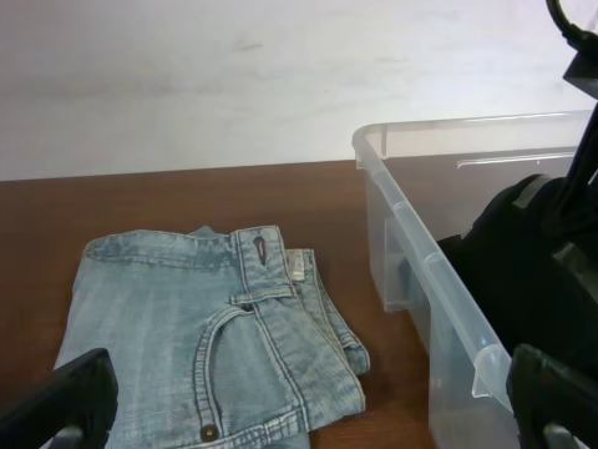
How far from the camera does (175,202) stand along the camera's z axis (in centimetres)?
53.7

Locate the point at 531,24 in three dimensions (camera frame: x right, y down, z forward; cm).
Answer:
(31.6, -27.2, 53.4)

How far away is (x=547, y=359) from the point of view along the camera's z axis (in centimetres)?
7.9

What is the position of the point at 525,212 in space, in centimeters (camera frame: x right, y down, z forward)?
(14.5, -0.8, 25.3)

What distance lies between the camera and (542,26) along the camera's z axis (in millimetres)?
535

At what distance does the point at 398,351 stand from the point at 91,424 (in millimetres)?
261

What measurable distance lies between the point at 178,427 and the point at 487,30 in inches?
23.01

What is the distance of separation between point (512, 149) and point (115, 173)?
54.0 centimetres

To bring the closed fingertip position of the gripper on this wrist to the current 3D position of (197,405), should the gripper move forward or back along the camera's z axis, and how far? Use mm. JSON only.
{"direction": "forward", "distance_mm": 138}

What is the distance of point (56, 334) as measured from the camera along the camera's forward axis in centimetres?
34.3

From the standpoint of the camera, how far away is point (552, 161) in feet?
1.193

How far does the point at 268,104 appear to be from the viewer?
0.577 m

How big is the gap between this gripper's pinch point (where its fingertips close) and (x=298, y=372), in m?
0.169

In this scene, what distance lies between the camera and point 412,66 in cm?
55.8

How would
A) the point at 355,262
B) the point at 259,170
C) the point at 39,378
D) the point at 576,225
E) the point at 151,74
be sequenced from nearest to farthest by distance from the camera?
the point at 576,225
the point at 39,378
the point at 355,262
the point at 151,74
the point at 259,170

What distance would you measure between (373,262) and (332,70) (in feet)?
1.002

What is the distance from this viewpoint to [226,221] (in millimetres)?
491

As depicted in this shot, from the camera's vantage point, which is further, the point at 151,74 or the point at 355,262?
the point at 151,74

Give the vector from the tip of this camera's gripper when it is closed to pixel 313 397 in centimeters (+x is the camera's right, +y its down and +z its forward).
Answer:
(0.6, 6.8, 14.2)

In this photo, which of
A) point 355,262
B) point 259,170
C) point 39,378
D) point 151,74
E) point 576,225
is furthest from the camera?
point 259,170

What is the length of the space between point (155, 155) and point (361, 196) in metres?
0.314

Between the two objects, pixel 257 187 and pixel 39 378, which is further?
pixel 257 187

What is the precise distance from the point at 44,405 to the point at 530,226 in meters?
0.261

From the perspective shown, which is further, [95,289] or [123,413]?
[95,289]

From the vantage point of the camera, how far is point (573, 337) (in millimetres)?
215

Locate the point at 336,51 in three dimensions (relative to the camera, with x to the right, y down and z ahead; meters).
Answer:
(0.052, -0.233, 0.545)

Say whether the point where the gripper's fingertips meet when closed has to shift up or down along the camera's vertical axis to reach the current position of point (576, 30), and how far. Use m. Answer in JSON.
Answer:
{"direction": "up", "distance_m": 0.157}
